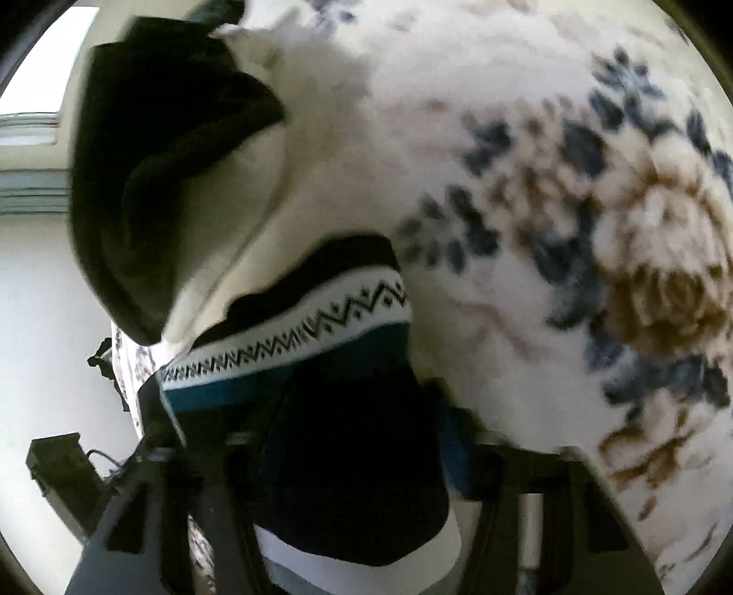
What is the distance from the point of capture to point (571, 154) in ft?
0.224

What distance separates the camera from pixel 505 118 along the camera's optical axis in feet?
0.262

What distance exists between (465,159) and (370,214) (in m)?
0.045

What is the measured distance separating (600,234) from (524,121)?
0.050m

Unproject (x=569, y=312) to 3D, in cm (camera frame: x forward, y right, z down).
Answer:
(7.4, 6.8, 0.1)

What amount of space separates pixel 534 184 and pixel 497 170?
0.57 inches

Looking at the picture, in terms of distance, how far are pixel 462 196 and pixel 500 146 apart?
0.026 metres

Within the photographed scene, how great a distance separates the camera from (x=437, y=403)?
0.320 feet

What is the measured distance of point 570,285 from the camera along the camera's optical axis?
0.074 metres

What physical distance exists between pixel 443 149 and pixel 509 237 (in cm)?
4.3

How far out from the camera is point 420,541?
8.2cm

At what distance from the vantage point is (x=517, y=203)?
0.269ft

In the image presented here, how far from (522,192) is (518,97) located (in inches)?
1.73

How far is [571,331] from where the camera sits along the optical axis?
0.074 meters

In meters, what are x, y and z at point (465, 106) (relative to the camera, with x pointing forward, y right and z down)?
(0.087, 0.042, -0.082)

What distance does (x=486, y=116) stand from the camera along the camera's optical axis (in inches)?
3.30

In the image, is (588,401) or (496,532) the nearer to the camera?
(496,532)

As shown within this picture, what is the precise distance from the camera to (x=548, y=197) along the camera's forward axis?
76mm

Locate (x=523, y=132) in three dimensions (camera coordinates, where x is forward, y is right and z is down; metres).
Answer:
(0.077, 0.060, -0.066)

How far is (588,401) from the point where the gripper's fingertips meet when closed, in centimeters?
9.7

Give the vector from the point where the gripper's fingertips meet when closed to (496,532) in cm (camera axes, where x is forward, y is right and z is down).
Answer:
(-8.9, 2.7, 1.1)
